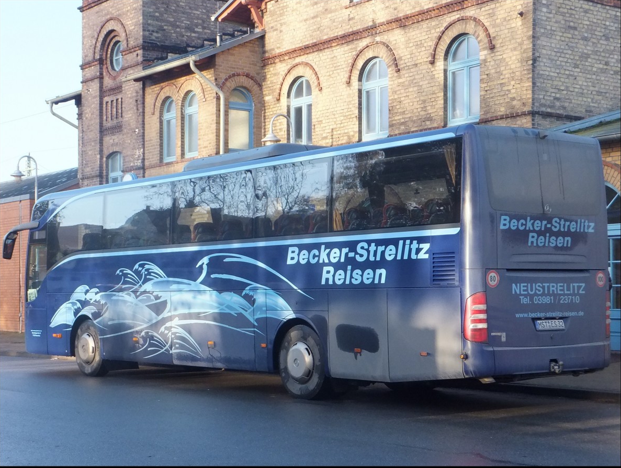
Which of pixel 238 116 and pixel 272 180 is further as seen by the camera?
pixel 238 116

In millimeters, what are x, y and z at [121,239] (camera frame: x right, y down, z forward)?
(-3229, 98, 15366)

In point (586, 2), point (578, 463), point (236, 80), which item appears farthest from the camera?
point (236, 80)

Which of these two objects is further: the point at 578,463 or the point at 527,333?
the point at 527,333

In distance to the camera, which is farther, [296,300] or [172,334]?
[172,334]

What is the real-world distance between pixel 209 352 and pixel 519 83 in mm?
8895

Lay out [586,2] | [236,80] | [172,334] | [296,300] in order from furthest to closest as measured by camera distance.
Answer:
[236,80] → [586,2] → [172,334] → [296,300]

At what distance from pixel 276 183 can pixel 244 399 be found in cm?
300

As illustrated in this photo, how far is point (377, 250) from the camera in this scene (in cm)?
1098

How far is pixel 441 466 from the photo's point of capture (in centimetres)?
737

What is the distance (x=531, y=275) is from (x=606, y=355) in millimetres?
1539

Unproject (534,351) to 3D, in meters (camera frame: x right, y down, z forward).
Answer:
(2.53, 1.33, 10.15)

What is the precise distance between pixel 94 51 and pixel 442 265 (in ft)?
79.8

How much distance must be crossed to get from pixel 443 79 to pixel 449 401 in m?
9.71

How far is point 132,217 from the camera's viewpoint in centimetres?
1514

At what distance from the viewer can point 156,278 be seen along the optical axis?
572 inches

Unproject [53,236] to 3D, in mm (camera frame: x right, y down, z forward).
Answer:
(-4917, 40, 17217)

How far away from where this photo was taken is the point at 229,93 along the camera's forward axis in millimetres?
25432

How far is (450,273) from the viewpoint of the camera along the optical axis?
10.1 meters

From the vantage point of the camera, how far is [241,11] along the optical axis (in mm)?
26367

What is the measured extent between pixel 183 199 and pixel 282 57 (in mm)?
11463

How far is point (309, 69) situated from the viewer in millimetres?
23651

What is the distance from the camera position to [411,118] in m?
20.7
